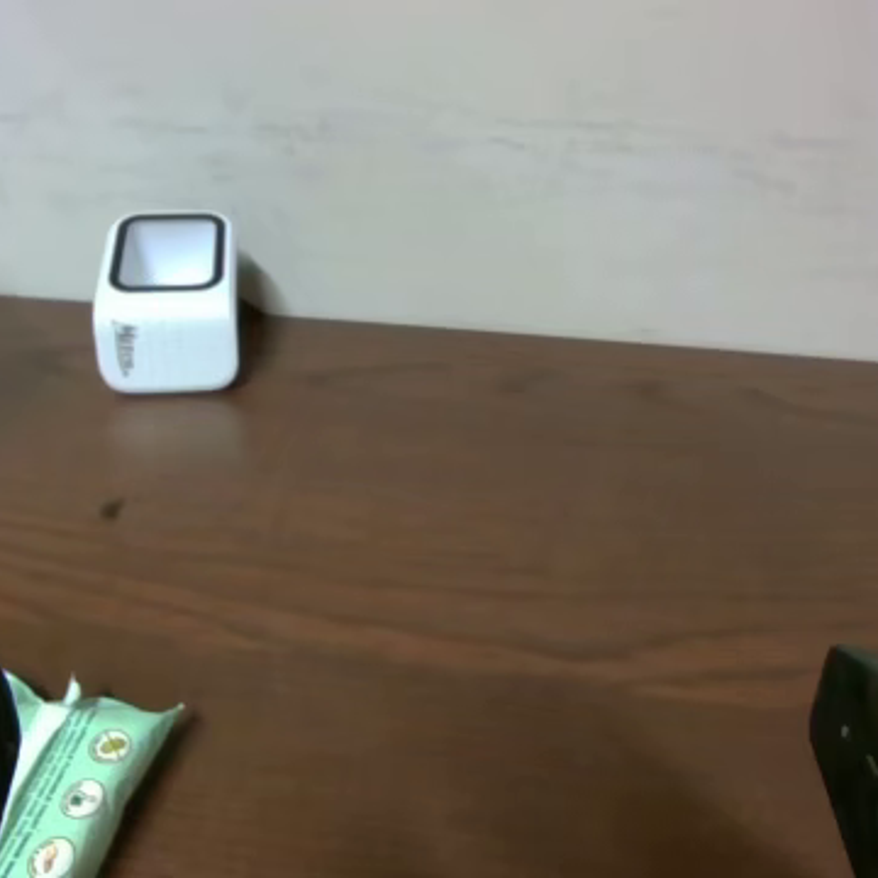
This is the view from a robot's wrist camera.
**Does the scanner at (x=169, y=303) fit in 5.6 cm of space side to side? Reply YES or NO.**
NO

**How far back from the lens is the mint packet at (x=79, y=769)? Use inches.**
It's roughly 10 in from the lens.

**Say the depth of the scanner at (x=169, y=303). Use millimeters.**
Approximately 486 mm.

